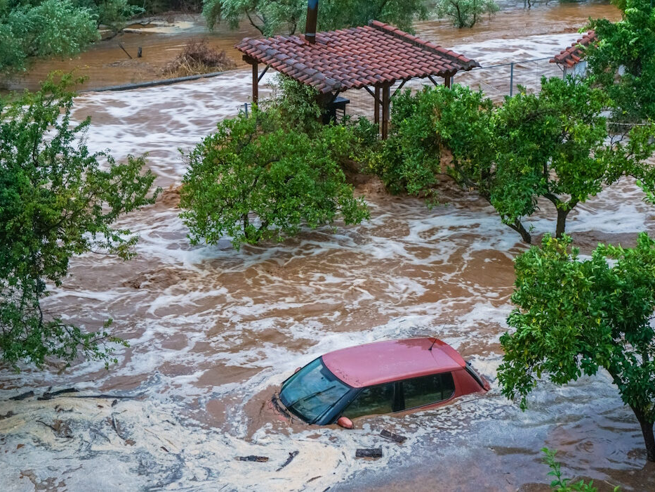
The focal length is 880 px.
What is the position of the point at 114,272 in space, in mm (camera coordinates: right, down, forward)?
(-4199, 518, 17259)

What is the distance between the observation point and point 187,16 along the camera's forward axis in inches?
2084

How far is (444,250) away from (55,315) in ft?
25.7

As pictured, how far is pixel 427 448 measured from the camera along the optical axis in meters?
9.95

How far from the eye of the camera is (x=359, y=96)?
28516 mm

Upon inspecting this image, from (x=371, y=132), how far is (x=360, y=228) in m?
3.43

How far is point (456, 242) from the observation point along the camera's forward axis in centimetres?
1863

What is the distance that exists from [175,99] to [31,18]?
6.87 metres

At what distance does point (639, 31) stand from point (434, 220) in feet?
29.5

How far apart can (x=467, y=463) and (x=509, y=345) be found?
1439 mm

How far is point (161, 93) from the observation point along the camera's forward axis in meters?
34.0

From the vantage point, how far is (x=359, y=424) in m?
9.99

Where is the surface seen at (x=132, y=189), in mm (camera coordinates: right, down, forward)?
(-2865, -829, 12877)

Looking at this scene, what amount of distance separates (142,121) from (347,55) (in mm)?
10272

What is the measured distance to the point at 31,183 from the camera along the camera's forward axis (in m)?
11.8

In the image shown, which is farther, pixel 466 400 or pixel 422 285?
pixel 422 285

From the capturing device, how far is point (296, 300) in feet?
51.6

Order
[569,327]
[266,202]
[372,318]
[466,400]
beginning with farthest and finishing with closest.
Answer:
1. [266,202]
2. [372,318]
3. [466,400]
4. [569,327]

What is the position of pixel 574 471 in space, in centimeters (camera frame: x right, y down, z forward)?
(270, 247, 967)

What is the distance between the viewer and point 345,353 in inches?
419

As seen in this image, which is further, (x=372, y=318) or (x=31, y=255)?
(x=372, y=318)

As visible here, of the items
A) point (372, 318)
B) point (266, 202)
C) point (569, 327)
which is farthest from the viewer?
point (266, 202)
